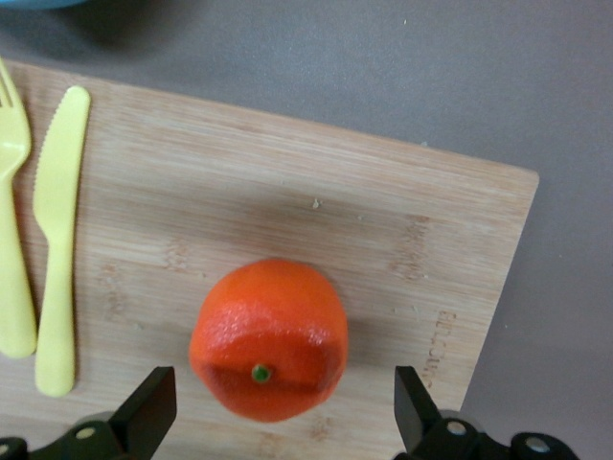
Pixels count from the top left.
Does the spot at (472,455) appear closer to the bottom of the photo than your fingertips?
Yes.
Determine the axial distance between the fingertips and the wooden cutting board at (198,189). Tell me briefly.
Around 3.6 cm to go.
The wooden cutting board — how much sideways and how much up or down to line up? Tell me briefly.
The move is 4.7 cm left and 8.3 cm up.
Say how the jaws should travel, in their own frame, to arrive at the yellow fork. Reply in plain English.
15.0 cm left, 1.0 cm up and 3.9 cm forward to reach the yellow fork.
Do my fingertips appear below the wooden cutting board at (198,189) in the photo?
Yes.
